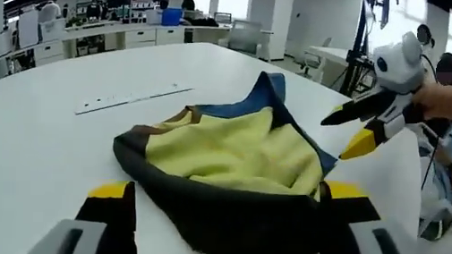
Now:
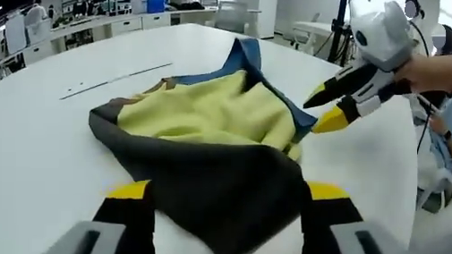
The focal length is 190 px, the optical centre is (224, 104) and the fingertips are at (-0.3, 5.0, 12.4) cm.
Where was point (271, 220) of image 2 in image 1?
out of view
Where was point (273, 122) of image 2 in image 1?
[303, 167]
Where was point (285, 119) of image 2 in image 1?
[313, 164]
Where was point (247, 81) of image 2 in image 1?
[274, 120]
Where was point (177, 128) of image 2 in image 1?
[207, 167]
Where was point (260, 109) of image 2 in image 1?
[290, 154]
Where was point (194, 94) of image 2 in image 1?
[222, 130]
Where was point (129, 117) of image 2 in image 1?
[157, 150]
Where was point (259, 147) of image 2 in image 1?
[293, 196]
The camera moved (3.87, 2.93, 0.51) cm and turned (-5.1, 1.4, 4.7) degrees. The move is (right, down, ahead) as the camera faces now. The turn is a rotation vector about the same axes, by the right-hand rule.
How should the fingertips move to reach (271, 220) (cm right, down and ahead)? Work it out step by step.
In image 1: out of view, so can't triangulate
Depth by eye ≈ 13.2 cm
Right of the camera ≈ 3.9 cm
Down from the camera ≈ 9.6 cm
From the fingertips = (right, down, depth) − fingertips = (3.9, 9.6, 13.2) − (-0.3, 5.0, 12.4) = (4.2, 4.6, 0.8) cm
Between the fingers? no
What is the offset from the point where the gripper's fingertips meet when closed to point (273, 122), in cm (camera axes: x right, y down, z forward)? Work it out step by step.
In image 1: (303, 167)
Lens distortion: too large to triangulate
Depth by eye ≈ 20.0 cm
Right of the camera = (x − centre x) × depth / focal length = (273 − 224) × 20.0 / 190 = 5.2 cm
Down from the camera = (y − centre y) × depth / focal length = (122 − 104) × 20.0 / 190 = 1.9 cm
From the fingertips = (right, down, depth) − fingertips = (5.2, 1.9, 20.0) − (-0.3, 5.0, 12.4) = (5.5, -3.1, 7.6) cm
Between the fingers? no
